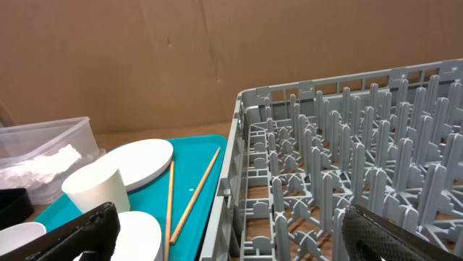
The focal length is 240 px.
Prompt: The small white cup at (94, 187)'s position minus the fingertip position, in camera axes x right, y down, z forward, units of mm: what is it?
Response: (-181, 43, 218)

